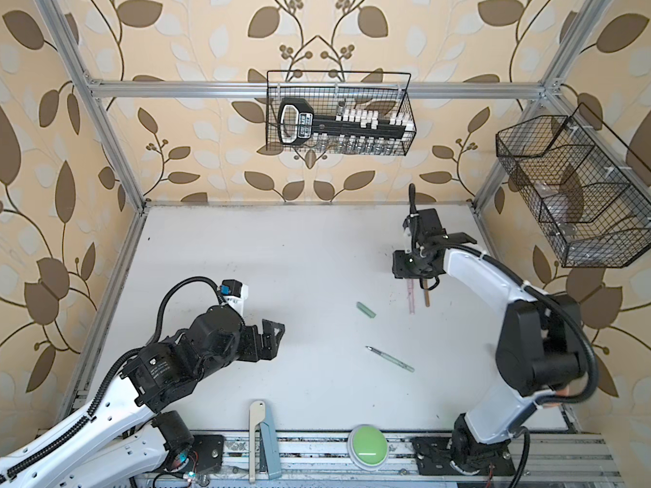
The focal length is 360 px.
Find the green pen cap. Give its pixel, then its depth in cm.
(359, 305), 97.2 cm
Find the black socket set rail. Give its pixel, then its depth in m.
(298, 123), 0.847 m
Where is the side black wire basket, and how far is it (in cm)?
(599, 208), 73.6 cm
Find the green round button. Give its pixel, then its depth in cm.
(369, 447), 74.7 cm
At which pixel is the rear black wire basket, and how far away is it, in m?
(308, 113), 0.827 m
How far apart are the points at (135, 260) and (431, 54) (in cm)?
100.0
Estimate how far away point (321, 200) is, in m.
1.26
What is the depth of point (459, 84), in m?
0.92
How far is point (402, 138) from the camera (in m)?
0.86
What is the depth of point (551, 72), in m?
0.88
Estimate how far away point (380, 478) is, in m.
0.73
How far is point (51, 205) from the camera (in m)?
0.83
